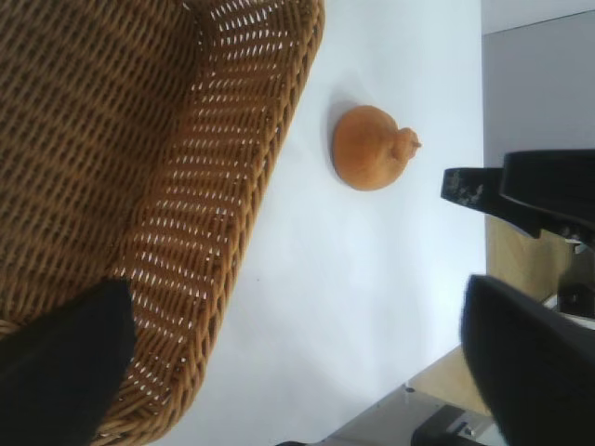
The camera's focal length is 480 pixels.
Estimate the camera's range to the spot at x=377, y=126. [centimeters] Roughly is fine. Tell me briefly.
Roughly 46 centimetres.

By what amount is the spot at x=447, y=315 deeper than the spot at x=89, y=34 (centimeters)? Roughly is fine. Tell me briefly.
Roughly 40 centimetres.

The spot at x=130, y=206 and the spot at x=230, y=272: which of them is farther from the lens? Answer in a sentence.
That would be the spot at x=130, y=206.

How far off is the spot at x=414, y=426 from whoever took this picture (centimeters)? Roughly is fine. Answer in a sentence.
Its depth is about 62 centimetres.

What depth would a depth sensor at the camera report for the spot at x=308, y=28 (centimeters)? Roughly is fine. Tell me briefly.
About 29 centimetres from the camera.

